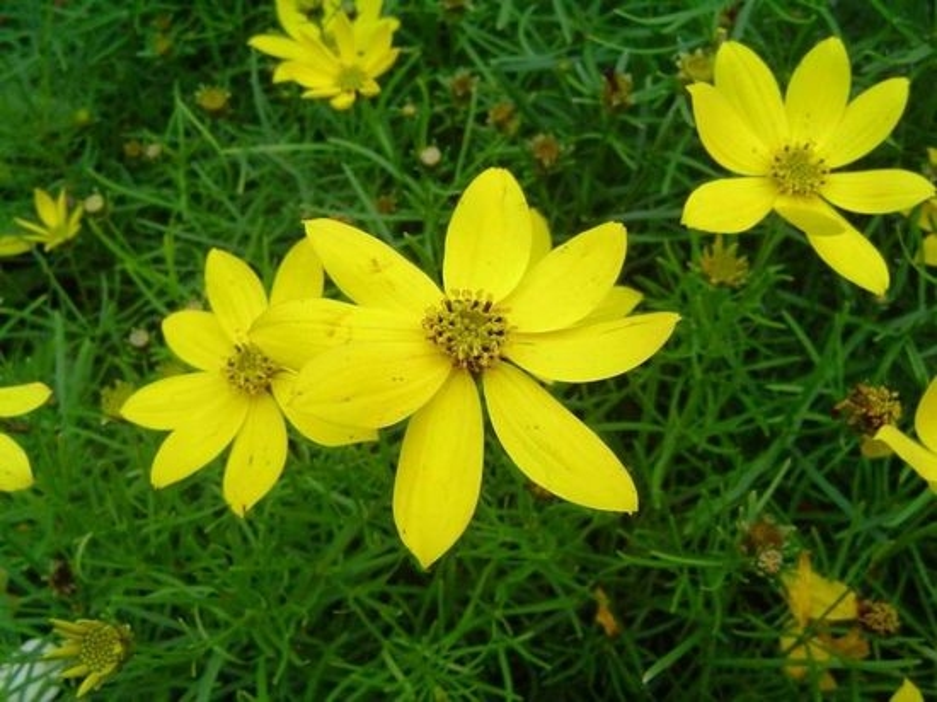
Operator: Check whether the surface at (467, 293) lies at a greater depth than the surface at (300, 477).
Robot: No.
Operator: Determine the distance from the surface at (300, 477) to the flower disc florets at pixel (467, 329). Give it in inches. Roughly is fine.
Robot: Approx. 2 in.
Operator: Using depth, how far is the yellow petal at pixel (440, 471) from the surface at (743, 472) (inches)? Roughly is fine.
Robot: Approx. 3 in.
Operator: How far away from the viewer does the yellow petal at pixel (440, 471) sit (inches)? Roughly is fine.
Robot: Approx. 7 in.
